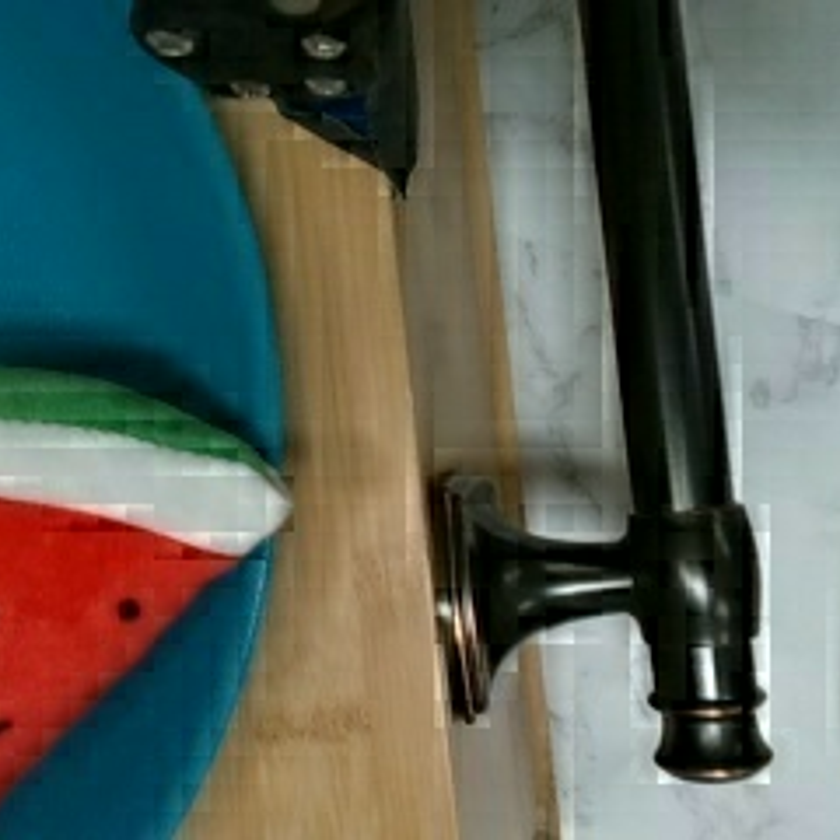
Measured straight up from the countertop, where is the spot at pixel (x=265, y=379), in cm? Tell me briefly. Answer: Its height is 15.3cm.
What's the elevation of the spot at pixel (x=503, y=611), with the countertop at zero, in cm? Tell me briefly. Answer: Its height is 10.0cm.
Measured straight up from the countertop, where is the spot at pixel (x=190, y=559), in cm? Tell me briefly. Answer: It's 16.8cm up.
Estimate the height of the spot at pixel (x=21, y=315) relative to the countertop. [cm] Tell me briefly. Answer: Its height is 13.7cm.
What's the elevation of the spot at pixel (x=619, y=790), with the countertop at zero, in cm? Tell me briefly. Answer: It's 0.0cm up.
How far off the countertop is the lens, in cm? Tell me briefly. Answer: It's 31.9cm up.
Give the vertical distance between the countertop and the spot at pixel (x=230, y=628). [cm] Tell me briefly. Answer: It's 15.3cm up.
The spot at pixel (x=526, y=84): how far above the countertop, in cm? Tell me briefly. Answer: It's 0.0cm up.
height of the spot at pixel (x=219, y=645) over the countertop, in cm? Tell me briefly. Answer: It's 15.3cm up.
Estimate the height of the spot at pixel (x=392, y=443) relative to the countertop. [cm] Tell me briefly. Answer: It's 13.0cm up.
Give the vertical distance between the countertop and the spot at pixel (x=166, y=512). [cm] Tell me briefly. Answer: It's 17.2cm up.
